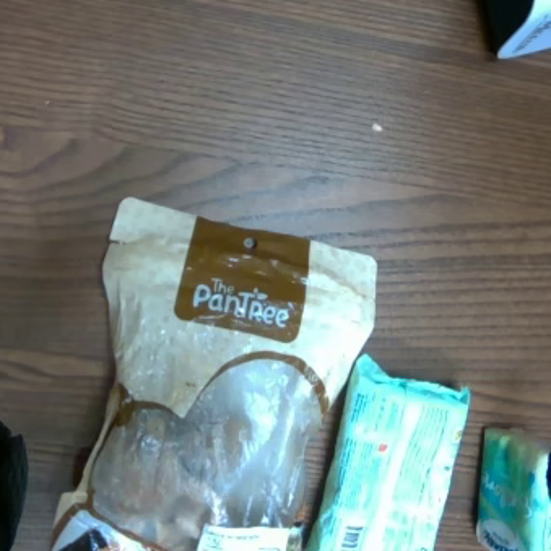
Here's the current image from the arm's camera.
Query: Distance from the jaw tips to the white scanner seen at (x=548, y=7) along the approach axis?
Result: 25.0 centimetres
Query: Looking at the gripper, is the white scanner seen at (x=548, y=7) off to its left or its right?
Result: Right
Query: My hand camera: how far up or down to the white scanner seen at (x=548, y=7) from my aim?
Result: Up by 7.3 centimetres
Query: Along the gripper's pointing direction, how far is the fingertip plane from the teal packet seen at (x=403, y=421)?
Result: 16.3 centimetres
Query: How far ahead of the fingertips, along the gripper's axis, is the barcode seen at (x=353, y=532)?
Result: 13.4 centimetres
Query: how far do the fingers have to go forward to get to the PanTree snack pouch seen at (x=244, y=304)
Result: 17.7 centimetres
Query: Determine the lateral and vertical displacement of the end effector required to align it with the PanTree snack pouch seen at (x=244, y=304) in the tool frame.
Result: Left by 1.4 centimetres, then down by 7.3 centimetres
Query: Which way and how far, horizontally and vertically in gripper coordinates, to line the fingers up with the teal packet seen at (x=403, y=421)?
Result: Right by 7.7 centimetres, then down by 14.2 centimetres
